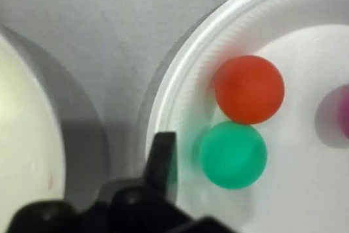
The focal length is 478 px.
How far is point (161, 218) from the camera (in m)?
0.106
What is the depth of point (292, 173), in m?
0.316
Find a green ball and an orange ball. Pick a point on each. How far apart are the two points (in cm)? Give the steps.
Green ball: pixel (233, 155), depth ≈ 27.7 cm
Orange ball: pixel (248, 89), depth ≈ 27.3 cm
Difference across the image ≈ 3.9 cm
Depth difference = 27.7 - 27.3 = 0.4 cm
Total distance = sqrt(difference across the image^2 + depth difference^2) = sqrt(3.9^2 + 0.4^2) = 3.9 cm
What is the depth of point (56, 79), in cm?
29.1
